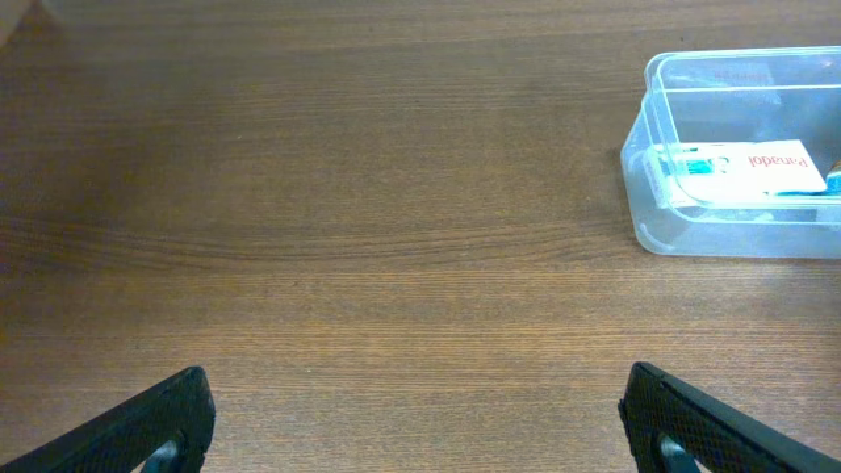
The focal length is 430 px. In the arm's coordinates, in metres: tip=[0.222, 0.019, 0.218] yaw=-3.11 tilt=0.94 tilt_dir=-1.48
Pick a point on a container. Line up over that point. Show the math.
Container: pixel (731, 151)
Spot straight below the gripper: (443, 437)
Gap right in the image ≈ 0.241 m
Gap up in the image ≈ 0.212 m
Image right, in the arm's axes = (cos(yaw), sin(yaw)) = (cos(-3.11), sin(-3.11)) = (-1.000, -0.032)
Image up, in the arm's axes = (-sin(yaw), cos(yaw)) = (0.032, -1.000)
Move = gap right × image right + gap up × image up = 0.241 × (-1.000, -0.032) + 0.212 × (0.032, -1.000) = (-0.234, -0.220) m
Target = tip + move = (0.222, 0.019) + (-0.234, -0.220) = (-0.012, -0.201) m
Length of the move = √((-0.234)² + (-0.220)²) = 0.321 m
Already lined up (within 0.02 m)? 0.321 ≥ 0.02, so no
